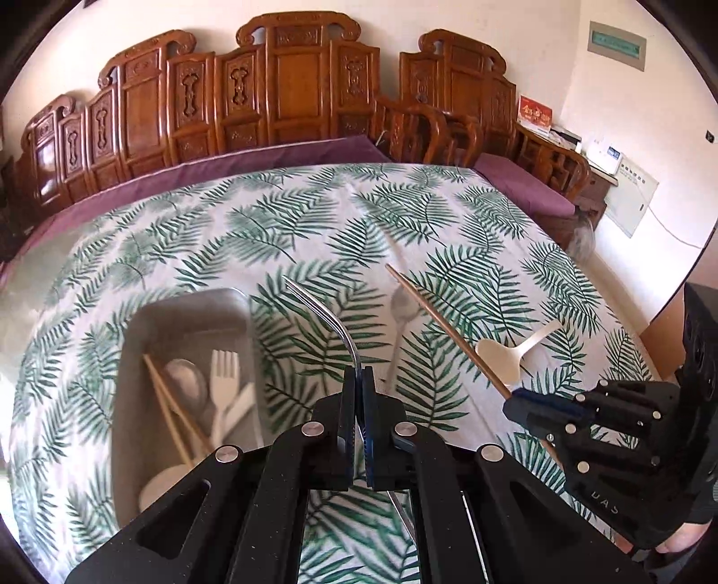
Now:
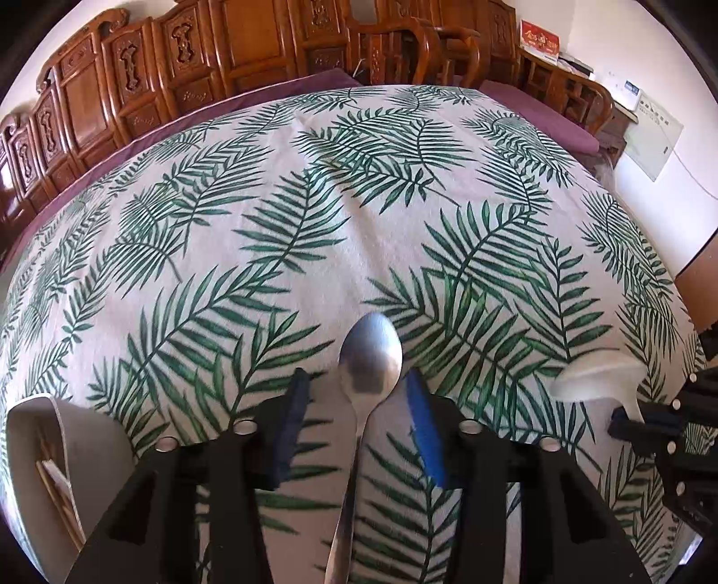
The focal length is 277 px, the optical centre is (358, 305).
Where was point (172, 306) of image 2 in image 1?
[292, 273]
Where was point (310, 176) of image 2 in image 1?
[365, 222]
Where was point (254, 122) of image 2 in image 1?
[319, 179]
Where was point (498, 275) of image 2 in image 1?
[463, 278]
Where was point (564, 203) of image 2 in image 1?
[512, 248]
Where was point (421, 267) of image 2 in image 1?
[425, 271]
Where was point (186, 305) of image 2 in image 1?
[301, 274]
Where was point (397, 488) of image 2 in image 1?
[417, 355]
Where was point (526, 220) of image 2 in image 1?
[484, 256]
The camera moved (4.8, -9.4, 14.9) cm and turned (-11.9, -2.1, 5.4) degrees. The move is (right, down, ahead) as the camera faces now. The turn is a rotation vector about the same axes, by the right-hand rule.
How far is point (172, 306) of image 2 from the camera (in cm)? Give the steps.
In image 1: (292, 273)
Lens distortion: too large to triangulate
Depth by eye ≈ 14.8 cm
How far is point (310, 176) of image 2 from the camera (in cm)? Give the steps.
In image 1: (365, 222)
Lens distortion: too large to triangulate
Depth by eye ≈ 20.6 cm
